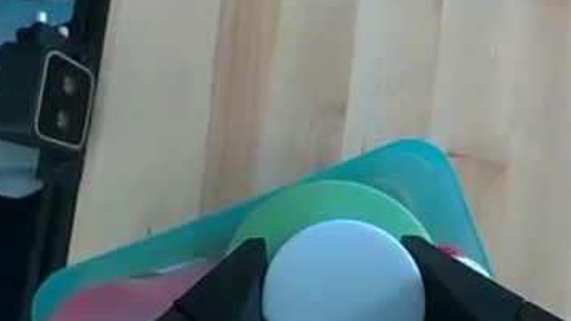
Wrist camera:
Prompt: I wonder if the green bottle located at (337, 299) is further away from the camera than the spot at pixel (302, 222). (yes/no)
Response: No.

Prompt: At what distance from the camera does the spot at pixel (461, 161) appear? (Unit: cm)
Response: 28 cm.

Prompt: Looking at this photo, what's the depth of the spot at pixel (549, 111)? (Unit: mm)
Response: 280 mm.

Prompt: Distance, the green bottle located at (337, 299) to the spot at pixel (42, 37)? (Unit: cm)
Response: 22 cm.

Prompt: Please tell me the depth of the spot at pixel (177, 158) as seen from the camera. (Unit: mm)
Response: 289 mm.

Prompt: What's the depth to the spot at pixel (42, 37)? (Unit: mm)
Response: 250 mm.

